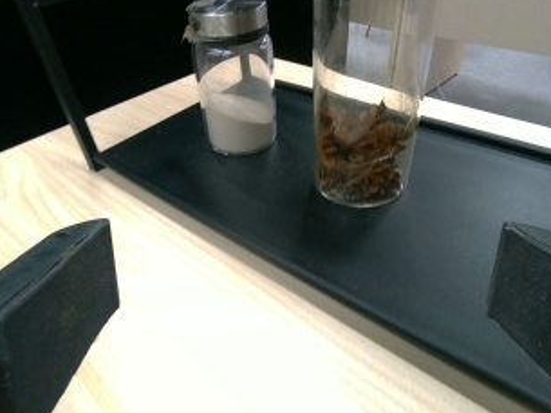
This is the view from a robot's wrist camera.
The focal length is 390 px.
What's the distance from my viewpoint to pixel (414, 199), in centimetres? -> 26.5
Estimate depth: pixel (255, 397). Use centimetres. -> 17.6
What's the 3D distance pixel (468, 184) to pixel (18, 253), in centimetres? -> 30.9
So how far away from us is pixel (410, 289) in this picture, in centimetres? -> 20.8
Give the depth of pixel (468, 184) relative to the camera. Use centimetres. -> 27.4
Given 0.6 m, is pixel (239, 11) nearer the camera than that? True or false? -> true
